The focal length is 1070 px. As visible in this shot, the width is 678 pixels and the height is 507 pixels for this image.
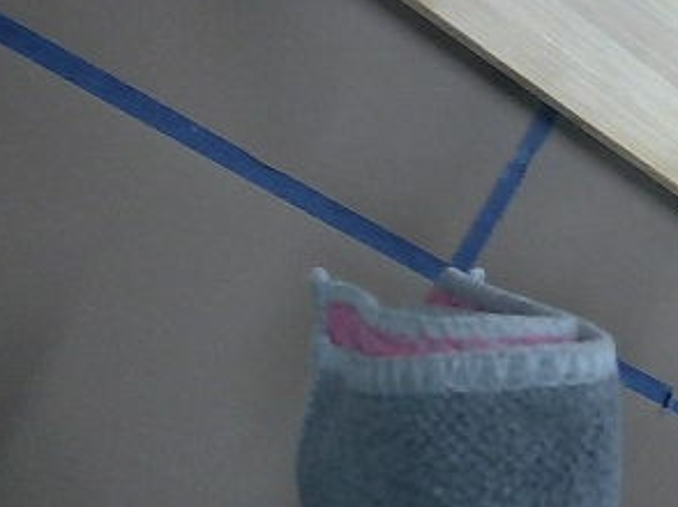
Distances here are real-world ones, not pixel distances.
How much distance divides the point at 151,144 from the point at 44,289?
2.73 inches

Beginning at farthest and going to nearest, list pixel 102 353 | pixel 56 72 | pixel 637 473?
pixel 637 473 > pixel 102 353 > pixel 56 72

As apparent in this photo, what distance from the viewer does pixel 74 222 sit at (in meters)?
0.427

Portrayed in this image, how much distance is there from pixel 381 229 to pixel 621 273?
4.46 inches

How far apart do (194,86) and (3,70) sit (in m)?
0.069

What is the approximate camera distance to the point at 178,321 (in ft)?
1.453

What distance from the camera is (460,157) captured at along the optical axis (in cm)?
44.9

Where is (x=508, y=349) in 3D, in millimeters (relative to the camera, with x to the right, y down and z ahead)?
(28, 16, 174)

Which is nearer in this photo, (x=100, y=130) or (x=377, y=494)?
(x=377, y=494)

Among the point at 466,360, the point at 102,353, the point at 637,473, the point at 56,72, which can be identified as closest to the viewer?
the point at 466,360

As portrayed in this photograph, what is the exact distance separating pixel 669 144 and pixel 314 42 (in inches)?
6.19

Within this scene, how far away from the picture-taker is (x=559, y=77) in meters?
0.432

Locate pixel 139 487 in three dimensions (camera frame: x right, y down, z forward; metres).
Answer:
(-0.081, 0.095, 0.456)

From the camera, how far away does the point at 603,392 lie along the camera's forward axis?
16.9cm

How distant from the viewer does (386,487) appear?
0.583 ft

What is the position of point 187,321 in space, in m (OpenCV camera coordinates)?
(-0.060, 0.027, 0.444)

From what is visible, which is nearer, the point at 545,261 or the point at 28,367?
the point at 28,367

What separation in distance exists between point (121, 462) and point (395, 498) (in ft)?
0.969

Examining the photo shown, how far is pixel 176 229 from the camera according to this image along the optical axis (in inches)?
17.10

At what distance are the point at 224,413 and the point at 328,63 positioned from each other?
15.1cm

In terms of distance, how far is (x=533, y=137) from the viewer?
1.485ft

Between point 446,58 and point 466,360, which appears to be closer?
point 466,360

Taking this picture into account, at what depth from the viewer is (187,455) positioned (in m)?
0.456
